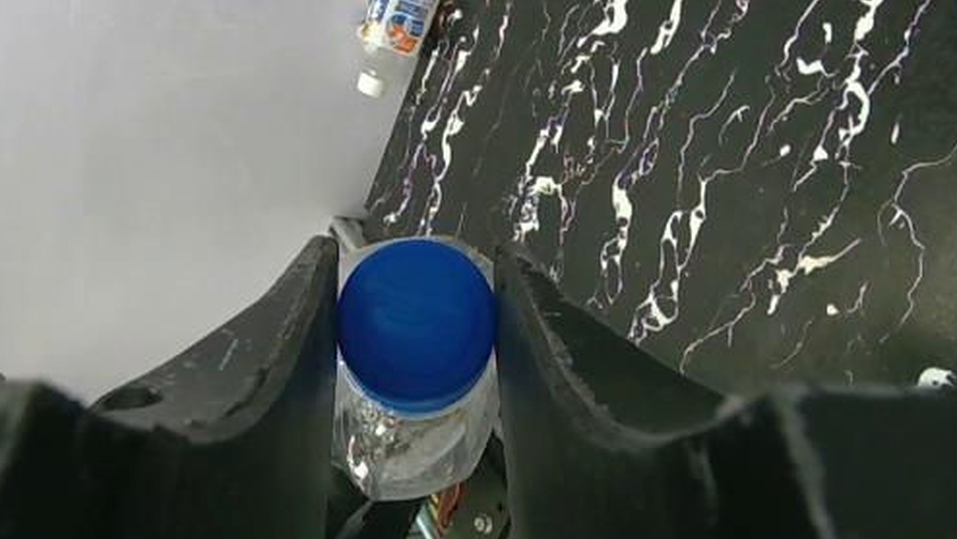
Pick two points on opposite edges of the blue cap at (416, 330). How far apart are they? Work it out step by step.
Real span ≈ 3.1 cm
Edges: (416, 241), (416, 412)
Span in the image = 412 - 241 = 171 px
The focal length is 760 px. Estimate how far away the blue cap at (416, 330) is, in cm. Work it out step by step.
Depth = focal length * real span / span in the image = 760 * 3.1 / 171 = 13.8 cm
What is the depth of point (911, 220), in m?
0.37
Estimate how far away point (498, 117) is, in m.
0.65
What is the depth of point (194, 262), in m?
0.82
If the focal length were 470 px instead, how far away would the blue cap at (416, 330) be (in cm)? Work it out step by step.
Depth = focal length * real span / span in the image = 470 * 3.1 / 171 = 8.5 cm
